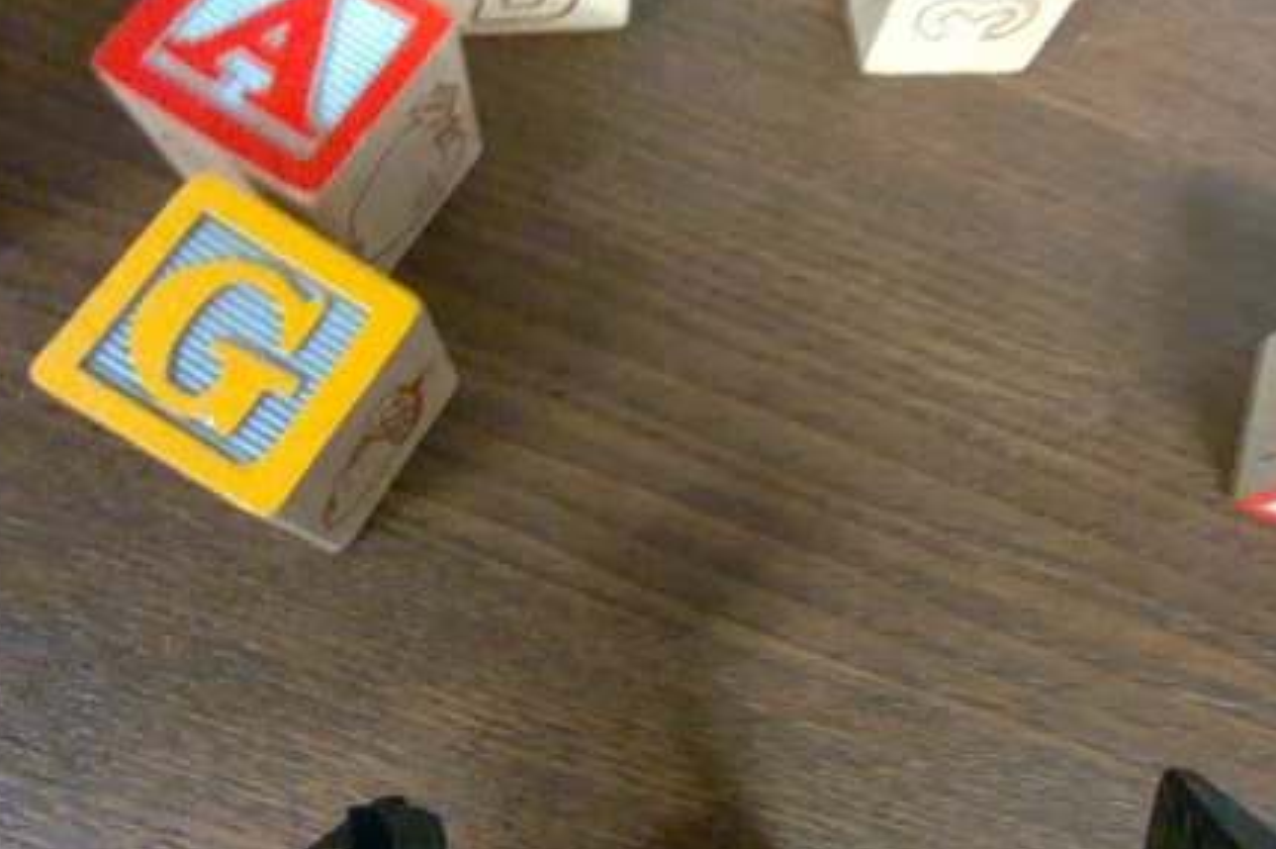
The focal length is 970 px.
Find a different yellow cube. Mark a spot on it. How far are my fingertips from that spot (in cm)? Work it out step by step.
Where the fingertips would meet: pixel (751, 848), depth ≈ 9.5 cm
Different yellow cube: pixel (247, 354), depth ≈ 10.9 cm
Ahead = object depth - fingertip depth = 10.9 - 9.5 = 1.4 cm
Right of the fingertips ≈ -5.7 cm
Down from the fingertips ≈ -5.1 cm
Distance = √(ahead² + right² + down²) = √(1.4² + (-5.7)² + (-5.1)²) = 7.8 cm
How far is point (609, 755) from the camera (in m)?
0.138
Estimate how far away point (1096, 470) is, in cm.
15.9
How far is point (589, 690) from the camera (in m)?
0.139
